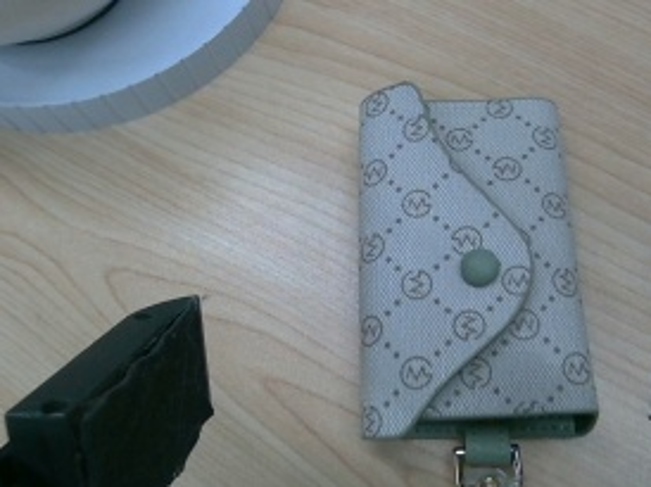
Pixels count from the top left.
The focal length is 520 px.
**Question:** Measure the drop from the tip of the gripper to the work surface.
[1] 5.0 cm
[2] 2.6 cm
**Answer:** 1

